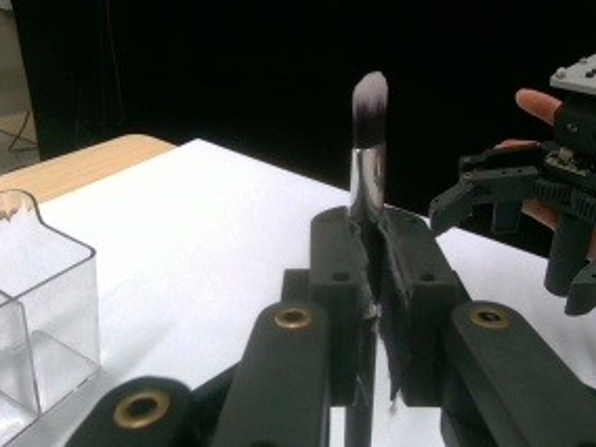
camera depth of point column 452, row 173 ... 1.111 m
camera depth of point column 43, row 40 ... 1.179 m
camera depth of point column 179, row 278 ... 0.366 m
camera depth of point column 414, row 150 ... 1.125 m
